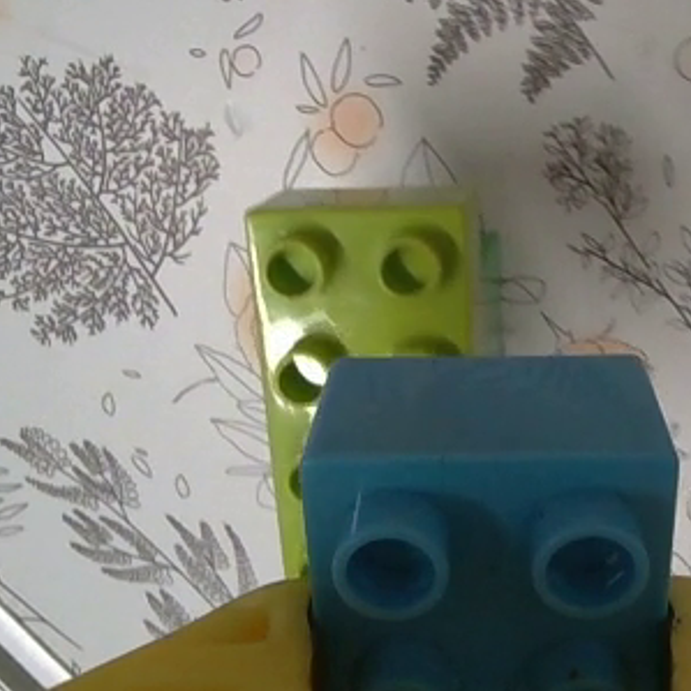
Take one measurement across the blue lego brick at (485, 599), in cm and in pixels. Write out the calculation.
Actual size: about 3.2 cm
Edge pixels: (313, 599), (666, 599)
Size in pixels = 666 - 313 = 353 px
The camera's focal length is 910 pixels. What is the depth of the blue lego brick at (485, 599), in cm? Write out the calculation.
Distance from the camera = focal length * actual size / size in pixels = 910 * 3.2 / 353 = 8.2 cm
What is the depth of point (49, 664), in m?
0.223
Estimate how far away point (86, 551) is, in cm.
21.3
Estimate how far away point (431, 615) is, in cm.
8.0
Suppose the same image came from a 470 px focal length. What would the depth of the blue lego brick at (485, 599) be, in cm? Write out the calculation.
Distance from the camera = focal length * actual size / size in pixels = 470 * 3.2 / 353 = 4.3 cm
